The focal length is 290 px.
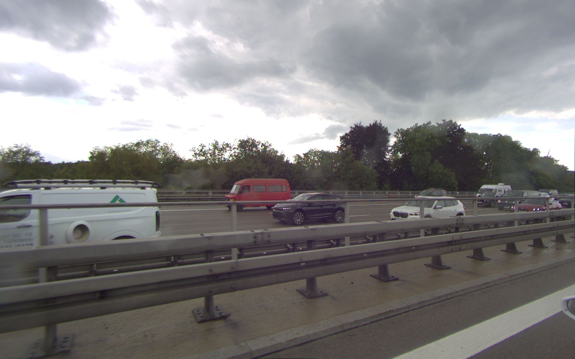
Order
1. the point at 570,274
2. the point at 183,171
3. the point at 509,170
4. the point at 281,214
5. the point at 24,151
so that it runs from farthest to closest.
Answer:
the point at 509,170 > the point at 24,151 > the point at 183,171 > the point at 281,214 > the point at 570,274

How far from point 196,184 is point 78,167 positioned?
64.7ft

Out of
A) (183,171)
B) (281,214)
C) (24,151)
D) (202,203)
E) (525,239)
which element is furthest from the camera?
(24,151)

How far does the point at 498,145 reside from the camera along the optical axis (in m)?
74.8

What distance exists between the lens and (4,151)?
5869cm

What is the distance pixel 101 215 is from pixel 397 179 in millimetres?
69417

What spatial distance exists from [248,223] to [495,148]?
7994 centimetres

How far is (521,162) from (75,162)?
98538 mm

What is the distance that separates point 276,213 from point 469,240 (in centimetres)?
1136

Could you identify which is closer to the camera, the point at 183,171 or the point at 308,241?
the point at 308,241

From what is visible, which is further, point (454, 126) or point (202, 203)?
point (454, 126)

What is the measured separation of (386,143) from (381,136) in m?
5.99

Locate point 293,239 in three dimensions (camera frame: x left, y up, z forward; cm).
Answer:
(-5, -68, 364)

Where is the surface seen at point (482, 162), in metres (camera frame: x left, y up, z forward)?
(-52.13, 4.87, 79.86)

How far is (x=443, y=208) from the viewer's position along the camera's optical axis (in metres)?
14.8

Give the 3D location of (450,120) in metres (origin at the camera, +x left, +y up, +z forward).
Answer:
(-36.16, 13.19, 66.38)

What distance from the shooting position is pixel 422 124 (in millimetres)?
65573

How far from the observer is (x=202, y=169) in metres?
41.6

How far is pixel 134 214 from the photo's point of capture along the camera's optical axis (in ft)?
25.0

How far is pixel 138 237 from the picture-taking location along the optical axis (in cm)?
785

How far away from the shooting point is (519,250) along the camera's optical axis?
6315 millimetres

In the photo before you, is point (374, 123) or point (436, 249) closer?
point (436, 249)

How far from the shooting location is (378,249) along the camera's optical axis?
410 centimetres
